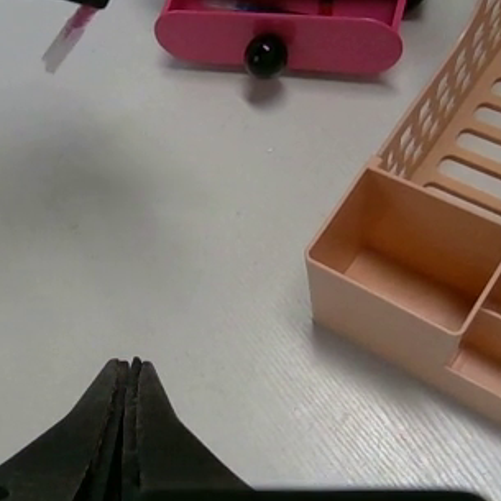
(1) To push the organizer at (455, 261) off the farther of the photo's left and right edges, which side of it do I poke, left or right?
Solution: Right
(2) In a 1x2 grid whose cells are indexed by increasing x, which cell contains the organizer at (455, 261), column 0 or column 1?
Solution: Column 1
